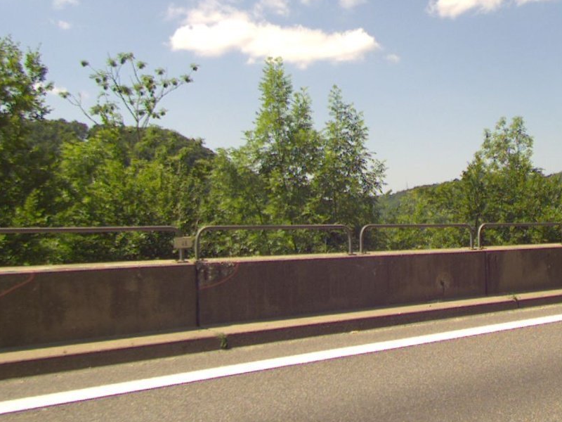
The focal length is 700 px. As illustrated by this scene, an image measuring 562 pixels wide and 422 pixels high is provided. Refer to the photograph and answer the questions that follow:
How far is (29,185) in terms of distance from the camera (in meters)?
12.8

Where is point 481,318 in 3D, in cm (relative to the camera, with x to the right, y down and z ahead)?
(271, 141, 917)

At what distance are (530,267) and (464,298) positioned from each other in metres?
2.00

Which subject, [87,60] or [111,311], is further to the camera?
[87,60]

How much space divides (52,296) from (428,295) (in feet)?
17.3

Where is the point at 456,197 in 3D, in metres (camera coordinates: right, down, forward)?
(5.99, -0.44, 23.12)

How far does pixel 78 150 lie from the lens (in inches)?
734

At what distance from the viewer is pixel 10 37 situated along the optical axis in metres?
13.6

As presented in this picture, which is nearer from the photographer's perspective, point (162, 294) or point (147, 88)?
point (162, 294)

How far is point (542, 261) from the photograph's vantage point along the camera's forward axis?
11.6m

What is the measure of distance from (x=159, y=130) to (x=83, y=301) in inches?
566

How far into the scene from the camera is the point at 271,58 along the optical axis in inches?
652

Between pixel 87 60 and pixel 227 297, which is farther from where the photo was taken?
pixel 87 60

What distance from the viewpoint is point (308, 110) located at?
1699 cm

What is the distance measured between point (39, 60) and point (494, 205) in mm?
15631

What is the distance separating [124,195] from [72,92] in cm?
913

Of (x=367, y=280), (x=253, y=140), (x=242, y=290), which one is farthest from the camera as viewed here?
(x=253, y=140)

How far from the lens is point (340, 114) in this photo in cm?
1684

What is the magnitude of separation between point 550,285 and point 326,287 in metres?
4.83

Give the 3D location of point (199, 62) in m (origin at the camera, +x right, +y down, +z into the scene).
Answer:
(-2.49, -4.45, 22.26)

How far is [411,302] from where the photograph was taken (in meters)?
9.78

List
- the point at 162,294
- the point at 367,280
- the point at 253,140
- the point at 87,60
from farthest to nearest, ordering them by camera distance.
1. the point at 87,60
2. the point at 253,140
3. the point at 367,280
4. the point at 162,294

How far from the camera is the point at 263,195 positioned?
17.8 metres
